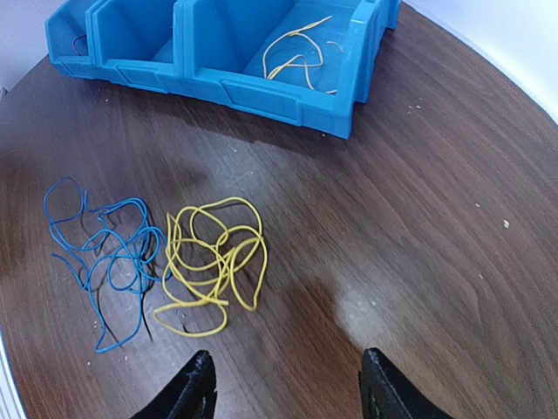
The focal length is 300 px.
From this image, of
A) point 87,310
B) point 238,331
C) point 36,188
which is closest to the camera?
point 238,331

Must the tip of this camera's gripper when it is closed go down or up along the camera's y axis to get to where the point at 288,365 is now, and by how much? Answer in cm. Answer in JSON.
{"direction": "down", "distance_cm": 6.0}

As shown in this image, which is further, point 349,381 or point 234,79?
point 234,79

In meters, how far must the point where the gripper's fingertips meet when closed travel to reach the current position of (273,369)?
0.122

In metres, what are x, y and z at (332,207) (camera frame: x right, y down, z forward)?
(0.039, 0.000, 0.234)

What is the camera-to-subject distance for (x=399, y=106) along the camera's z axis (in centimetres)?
25.9

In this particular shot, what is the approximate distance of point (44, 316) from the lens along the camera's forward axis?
236 millimetres

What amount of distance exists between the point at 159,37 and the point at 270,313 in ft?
1.218

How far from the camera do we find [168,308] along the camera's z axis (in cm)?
22.3

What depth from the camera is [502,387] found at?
158 millimetres

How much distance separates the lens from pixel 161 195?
26.3cm

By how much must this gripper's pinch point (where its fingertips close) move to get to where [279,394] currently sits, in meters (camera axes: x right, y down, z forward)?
(-0.005, 0.083, 0.095)

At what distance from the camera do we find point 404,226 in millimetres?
219

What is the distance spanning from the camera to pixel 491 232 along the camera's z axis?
204 millimetres

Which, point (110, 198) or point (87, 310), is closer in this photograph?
point (87, 310)

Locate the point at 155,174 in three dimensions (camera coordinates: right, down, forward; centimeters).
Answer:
(-12.6, -3.3, 27.3)

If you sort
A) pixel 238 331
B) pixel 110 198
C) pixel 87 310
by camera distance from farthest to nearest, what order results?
pixel 110 198 → pixel 87 310 → pixel 238 331

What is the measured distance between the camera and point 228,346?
206mm

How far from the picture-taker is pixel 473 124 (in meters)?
0.241

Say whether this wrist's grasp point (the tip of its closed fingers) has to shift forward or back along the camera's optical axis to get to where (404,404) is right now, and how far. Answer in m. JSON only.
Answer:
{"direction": "back", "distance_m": 0.035}

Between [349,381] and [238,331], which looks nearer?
[349,381]

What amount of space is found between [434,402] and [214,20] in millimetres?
362

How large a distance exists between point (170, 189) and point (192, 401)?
223mm

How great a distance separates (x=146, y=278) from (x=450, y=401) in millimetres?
268

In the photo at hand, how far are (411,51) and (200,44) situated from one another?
230 millimetres

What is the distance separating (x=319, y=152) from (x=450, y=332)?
183mm

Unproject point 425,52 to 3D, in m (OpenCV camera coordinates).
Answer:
(0.163, -0.178, 0.282)
